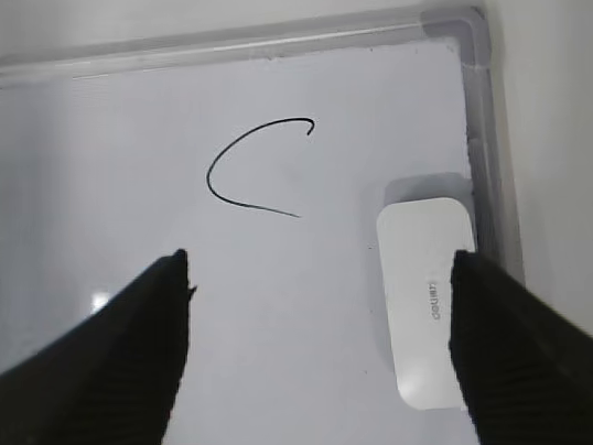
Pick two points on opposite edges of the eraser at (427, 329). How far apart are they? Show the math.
Physical size ≈ 13.3 cm
Endpoints: (424, 199), (430, 409)
Size in the image = √((430 - 424)² + (409 - 199)²) = 210 px
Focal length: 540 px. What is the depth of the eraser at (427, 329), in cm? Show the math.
Distance from the camera = focal length · physical size / size in the image = 540 · 13.3 / 210 = 34.2 cm
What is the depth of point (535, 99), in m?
0.376
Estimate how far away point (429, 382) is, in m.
0.343
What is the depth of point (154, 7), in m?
0.432
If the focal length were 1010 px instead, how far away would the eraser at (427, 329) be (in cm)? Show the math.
Distance from the camera = focal length · physical size / size in the image = 1010 · 13.3 / 210 = 64.0 cm
